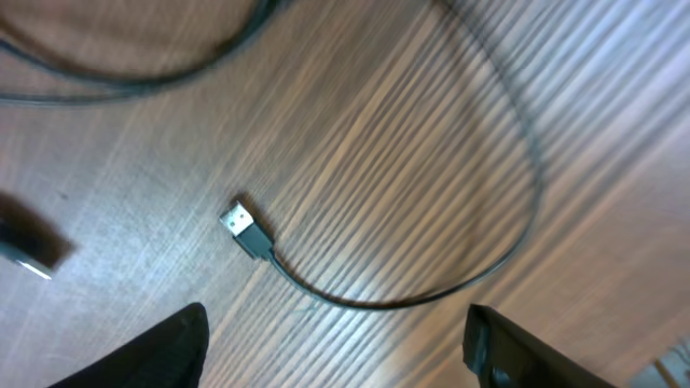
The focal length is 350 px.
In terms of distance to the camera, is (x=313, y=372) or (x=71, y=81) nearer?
(x=71, y=81)

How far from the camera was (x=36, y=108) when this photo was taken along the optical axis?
0.152 meters

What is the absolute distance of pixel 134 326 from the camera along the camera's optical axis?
0.665 feet

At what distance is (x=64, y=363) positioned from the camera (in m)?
0.209

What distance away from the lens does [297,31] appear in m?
0.148

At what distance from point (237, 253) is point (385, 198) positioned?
0.278 ft

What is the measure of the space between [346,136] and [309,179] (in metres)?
0.028

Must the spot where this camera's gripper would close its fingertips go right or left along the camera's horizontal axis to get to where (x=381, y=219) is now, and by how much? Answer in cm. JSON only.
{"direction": "right", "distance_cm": 2.1}

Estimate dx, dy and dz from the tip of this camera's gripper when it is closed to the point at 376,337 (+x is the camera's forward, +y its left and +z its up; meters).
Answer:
(0.128, -0.023, -0.058)

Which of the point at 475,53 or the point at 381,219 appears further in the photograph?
the point at 381,219

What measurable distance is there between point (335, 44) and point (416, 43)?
3.6 cm

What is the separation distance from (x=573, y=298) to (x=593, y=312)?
2.3 cm

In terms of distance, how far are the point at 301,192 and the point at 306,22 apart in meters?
0.078

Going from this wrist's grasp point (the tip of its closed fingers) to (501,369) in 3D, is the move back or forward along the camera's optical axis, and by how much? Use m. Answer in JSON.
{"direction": "back", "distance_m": 0.017}

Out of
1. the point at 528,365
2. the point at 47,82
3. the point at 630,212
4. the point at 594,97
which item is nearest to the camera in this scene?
the point at 528,365

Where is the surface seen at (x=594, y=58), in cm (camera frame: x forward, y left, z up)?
(16.4, -12.0, 6.4)

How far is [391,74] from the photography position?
15.9 cm

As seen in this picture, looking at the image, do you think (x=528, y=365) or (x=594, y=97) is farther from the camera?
(x=594, y=97)

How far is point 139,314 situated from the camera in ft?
0.655

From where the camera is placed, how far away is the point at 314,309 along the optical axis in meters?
0.209

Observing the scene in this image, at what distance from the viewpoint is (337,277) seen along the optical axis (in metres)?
0.201

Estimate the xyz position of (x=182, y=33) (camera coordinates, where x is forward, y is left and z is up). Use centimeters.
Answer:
(14.5, 6.6, 6.7)

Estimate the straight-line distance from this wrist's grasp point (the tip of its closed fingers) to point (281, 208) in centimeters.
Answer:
9.5

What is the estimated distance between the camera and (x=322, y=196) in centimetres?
18.0

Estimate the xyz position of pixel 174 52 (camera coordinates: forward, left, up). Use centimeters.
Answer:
(14.8, 7.1, 6.0)

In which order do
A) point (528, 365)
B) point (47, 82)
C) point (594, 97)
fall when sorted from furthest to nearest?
point (594, 97) > point (47, 82) > point (528, 365)

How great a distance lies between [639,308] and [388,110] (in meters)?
0.226
